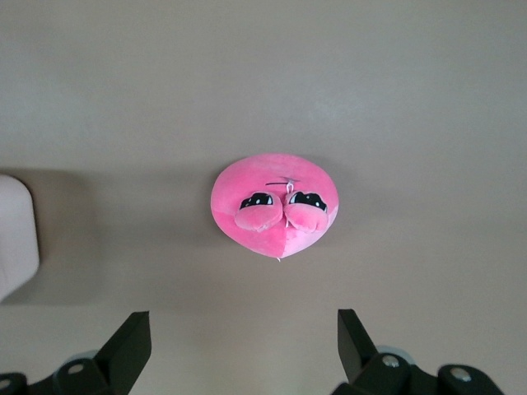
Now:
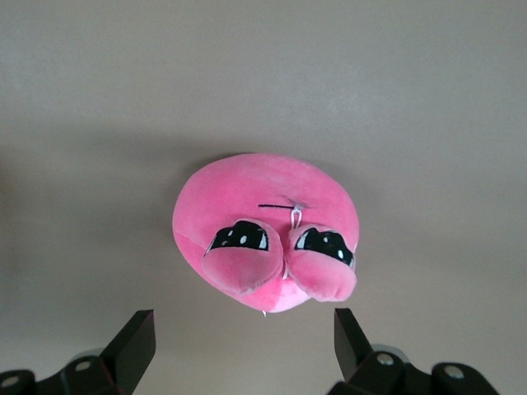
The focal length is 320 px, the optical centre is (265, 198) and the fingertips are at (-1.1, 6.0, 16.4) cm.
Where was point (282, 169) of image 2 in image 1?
[279, 161]
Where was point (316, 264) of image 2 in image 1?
[302, 210]
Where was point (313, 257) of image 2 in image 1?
[300, 206]
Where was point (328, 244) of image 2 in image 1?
[309, 199]
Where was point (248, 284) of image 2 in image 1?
[263, 223]
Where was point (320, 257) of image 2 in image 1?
[304, 206]
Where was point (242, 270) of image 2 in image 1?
[258, 216]
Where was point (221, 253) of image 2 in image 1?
[245, 210]
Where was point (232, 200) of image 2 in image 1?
[248, 183]
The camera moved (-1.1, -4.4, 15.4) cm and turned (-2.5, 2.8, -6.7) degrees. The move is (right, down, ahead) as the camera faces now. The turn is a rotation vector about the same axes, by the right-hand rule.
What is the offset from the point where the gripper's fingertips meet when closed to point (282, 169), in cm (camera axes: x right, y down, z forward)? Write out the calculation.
In image 1: (279, 161)
Lens distortion: small
Corrected for the turn = (279, 161) rotated by (2.5, -2.8, 6.7) degrees = (268, 148)
Disparity in y = 148 − 169 = -21 px
Pixels from centre = 148 − 198 = -50 px
Depth = (focal length × move down − pixels from centre × move ahead) ÷ disparity = (320 × (-4.4) − (-50) × 15.4) ÷ (-21) = (-1408 − (-770)) ÷ (-21) = -638 ÷ (-21) = 30.4 cm
Right of the camera = (x − centre x) × depth ÷ focal length = (282 − 265) × 30.4 ÷ 320 = 1.6 cm
Down from the camera = (y − centre y) × depth ÷ focal length = (169 − 198) × 30.4 ÷ 320 = -2.8 cm
Offset = (right, down, depth) − fingertips = (1.6, -2.8, 30.4) − (-1.1, 6.0, 16.4) = (2.7, -8.8, 14.0) cm
Between the fingers? no
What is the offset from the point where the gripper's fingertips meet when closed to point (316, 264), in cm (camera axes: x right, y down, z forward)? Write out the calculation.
In image 1: (302, 210)
Lens distortion: small
Corrected for the turn = (302, 210) rotated by (2.5, -2.8, 6.7) degrees = (285, 199)
Disparity in y = 199 − 264 = -65 px
Pixels from centre = 199 − 198 = 1 px
Depth = (focal length × move down − pixels from centre × move ahead) ÷ disparity = (320 × (-4.4) − 1 × 15.4) ÷ (-65) = (-1408 − 15.4) ÷ (-65) = -1423.4 ÷ (-65) = 21.9 cm
Right of the camera = (x − centre x) × depth ÷ focal length = (316 − 265) × 21.9 ÷ 320 = 3.5 cm
Down from the camera = (y − centre y) × depth ÷ focal length = (264 − 198) × 21.9 ÷ 320 = 4.5 cm
Offset = (right, down, depth) − fingertips = (3.5, 4.5, 21.9) − (-1.1, 6.0, 16.4) = (4.6, -1.5, 5.5) cm
Between the fingers? no
